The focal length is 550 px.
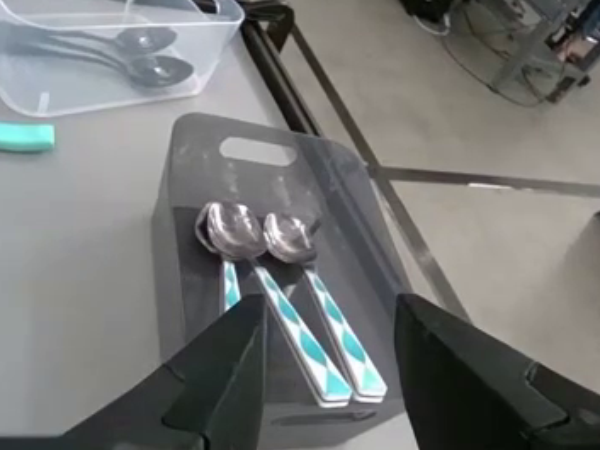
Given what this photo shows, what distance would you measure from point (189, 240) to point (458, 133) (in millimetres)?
2437

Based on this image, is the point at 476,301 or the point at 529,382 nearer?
the point at 529,382

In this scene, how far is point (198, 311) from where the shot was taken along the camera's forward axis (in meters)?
0.32

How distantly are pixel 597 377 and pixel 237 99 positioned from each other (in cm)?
184.7

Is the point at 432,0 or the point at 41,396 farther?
the point at 432,0

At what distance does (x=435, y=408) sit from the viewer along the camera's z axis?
0.290 feet

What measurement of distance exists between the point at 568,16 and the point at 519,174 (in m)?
1.08

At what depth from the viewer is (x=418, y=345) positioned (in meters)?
0.10

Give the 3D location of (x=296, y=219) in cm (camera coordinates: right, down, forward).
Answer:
(-0.3, -0.4, 41.8)

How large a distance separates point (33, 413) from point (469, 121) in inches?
108.29

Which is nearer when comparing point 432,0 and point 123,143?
point 123,143

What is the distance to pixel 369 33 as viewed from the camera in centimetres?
294.9

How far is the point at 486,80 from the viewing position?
3218 mm

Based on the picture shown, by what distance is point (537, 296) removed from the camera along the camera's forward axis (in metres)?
2.04

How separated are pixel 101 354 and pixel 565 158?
3.09m

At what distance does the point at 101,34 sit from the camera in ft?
1.32

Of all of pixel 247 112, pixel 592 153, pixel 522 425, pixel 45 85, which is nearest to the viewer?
pixel 522 425

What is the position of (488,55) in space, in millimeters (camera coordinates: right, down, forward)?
(1189, -1072, 3494)

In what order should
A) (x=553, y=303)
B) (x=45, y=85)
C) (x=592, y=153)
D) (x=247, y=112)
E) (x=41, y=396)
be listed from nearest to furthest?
(x=41, y=396) → (x=45, y=85) → (x=247, y=112) → (x=553, y=303) → (x=592, y=153)

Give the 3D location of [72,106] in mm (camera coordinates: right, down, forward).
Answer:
(-174, -91, 418)

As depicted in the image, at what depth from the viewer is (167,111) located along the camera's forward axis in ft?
1.53

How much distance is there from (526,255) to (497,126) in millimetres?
920

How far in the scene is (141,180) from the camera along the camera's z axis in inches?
15.89
